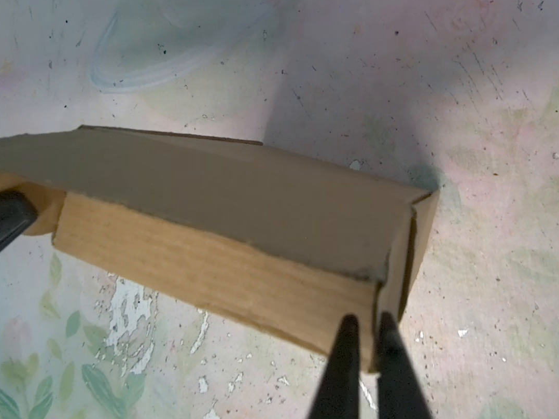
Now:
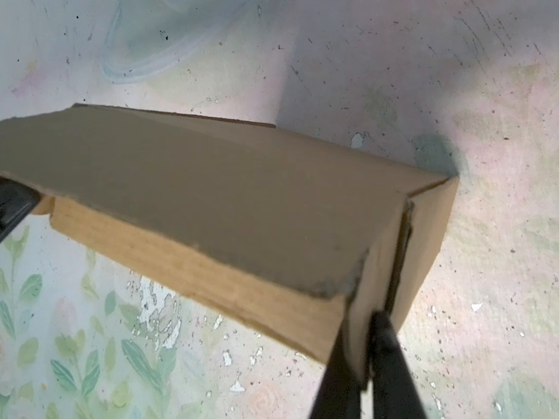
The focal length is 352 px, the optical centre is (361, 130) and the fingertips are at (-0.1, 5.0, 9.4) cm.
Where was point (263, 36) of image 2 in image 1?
[266, 60]
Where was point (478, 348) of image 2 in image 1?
[463, 373]
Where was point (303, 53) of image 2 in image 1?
[306, 79]
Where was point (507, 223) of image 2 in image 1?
[493, 253]
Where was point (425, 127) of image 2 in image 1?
[421, 159]
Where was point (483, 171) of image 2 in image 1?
[473, 203]
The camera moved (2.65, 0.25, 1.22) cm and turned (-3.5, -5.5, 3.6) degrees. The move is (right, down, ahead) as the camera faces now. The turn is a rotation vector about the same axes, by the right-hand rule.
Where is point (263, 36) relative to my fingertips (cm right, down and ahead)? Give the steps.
Match in image 1: (266, 60)
Lens distortion: small
With the camera's turn undone = (266, 60) rotated by (3.5, 5.5, -3.6) degrees = (296, 44)
Shift in x = 296 − 263 = 33 px
Pixels from centre = 296 − 361 = -65 px
Depth = (focal length × move right − pixels from centre × move ahead) ÷ shift = (352 × 2.65 − (-65) × 1.22) ÷ 33 = (932.8 − (-79.3)) ÷ 33 = 1012.1 ÷ 33 = 30.7 cm
Right of the camera ≈ -8.6 cm
Down from the camera ≈ -7.7 cm
Offset = (right, down, depth) − fingertips = (-8.6, -7.7, 30.7) − (-0.1, 5.0, 9.4) = (-8.5, -12.7, 21.3) cm
Between the fingers? no
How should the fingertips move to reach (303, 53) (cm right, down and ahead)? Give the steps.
Match in image 1: (306, 79)
Lens distortion: small
With the camera's turn undone = (306, 79) rotated by (3.5, 5.5, -3.6) degrees = (336, 60)
Shift in x = 336 − 303 = 33 px
Pixels from centre = 336 − 361 = -25 px
Depth = (focal length × move right − pixels from centre × move ahead) ÷ shift = (352 × 2.65 − (-25) × 1.22) ÷ 33 = (932.8 − (-30.5)) ÷ 33 = 963.3 ÷ 33 = 29.2 cm
Right of the camera ≈ -4.9 cm
Down from the camera ≈ -6.0 cm
Offset = (right, down, depth) − fingertips = (-4.9, -6.0, 29.2) − (-0.1, 5.0, 9.4) = (-4.8, -11.0, 19.8) cm
Between the fingers? no
